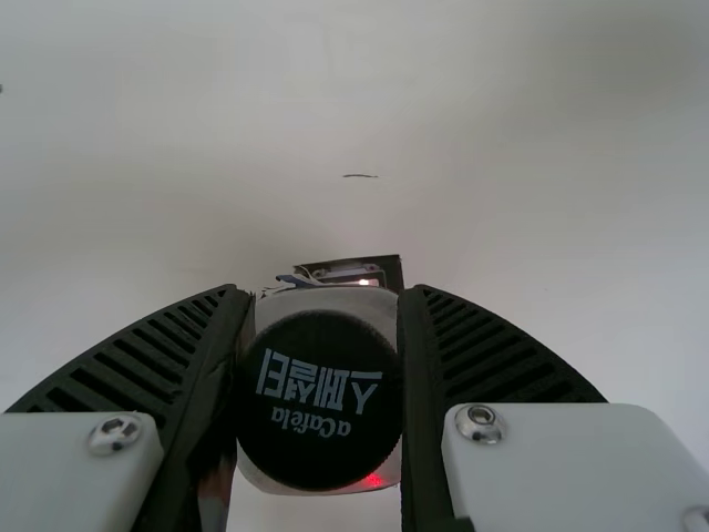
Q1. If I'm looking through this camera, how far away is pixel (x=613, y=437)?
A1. 6.5 cm.

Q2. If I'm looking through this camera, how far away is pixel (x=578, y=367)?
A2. 27.9 cm.

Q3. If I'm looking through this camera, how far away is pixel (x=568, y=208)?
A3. 29.5 cm.

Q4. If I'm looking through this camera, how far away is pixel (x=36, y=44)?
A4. 30.4 cm.

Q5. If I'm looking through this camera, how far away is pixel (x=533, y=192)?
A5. 29.6 cm.

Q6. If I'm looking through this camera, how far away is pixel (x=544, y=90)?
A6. 30.7 cm.

